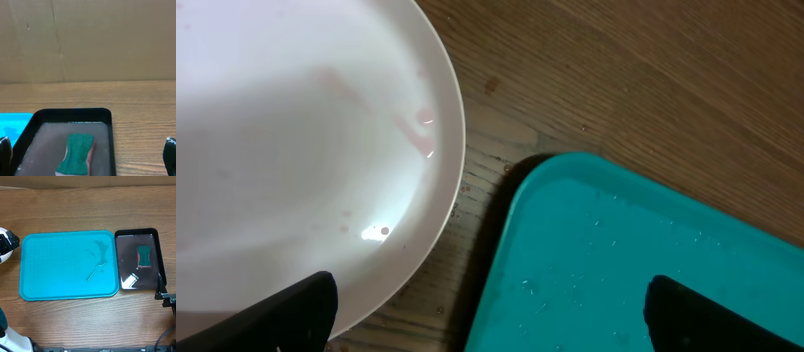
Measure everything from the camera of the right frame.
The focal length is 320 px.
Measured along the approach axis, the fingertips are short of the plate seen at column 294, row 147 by 7.3 cm.
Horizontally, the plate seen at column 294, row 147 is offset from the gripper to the left.
